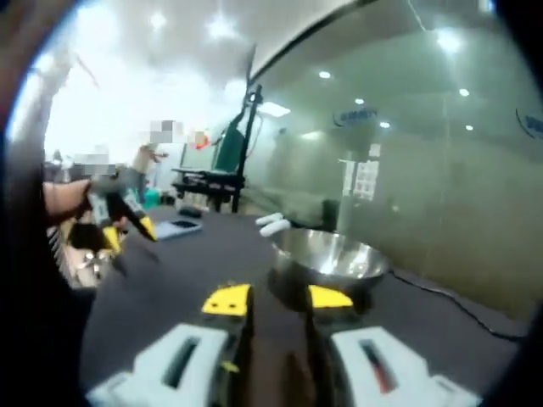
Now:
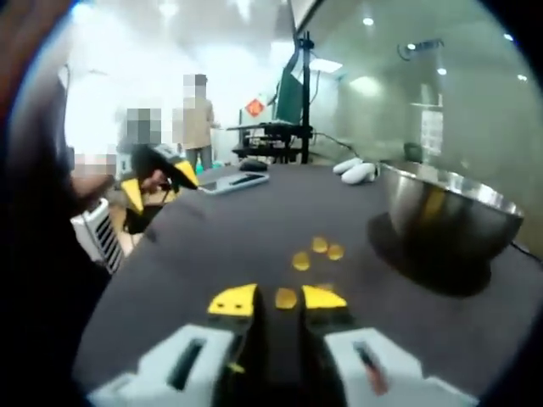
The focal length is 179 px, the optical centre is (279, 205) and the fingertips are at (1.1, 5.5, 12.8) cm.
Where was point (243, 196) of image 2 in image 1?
[182, 242]
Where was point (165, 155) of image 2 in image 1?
[132, 208]
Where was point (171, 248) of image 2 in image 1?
[139, 282]
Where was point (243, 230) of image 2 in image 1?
[185, 272]
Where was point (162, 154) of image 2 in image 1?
[130, 206]
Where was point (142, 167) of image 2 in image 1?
[114, 213]
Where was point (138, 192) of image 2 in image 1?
[116, 236]
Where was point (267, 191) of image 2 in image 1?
[201, 239]
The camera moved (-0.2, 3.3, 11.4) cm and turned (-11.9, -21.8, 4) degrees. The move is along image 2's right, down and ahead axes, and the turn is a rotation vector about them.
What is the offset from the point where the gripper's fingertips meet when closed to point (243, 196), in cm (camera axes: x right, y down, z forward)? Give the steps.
Same point in image 1: (182, 242)
Lens distortion: too large to triangulate
Depth ≈ 31.9 cm
Right of the camera ≈ -6.6 cm
Down from the camera ≈ -1.6 cm
Offset = (right, down, depth) - fingertips = (-6.6, -1.6, 31.9) - (1.1, 5.5, 12.8) = (-7.7, -7.1, 19.1) cm
Between the fingers? no
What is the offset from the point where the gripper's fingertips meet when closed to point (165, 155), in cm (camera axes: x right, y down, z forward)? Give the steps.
Same point in image 1: (132, 208)
Lens distortion: too large to triangulate
Depth ≈ 20.7 cm
Right of the camera ≈ -16.1 cm
Down from the camera ≈ -7.0 cm
Offset = (right, down, depth) - fingertips = (-16.1, -7.0, 20.7) - (1.1, 5.5, 12.8) = (-17.2, -12.5, 7.9) cm
Between the fingers? no
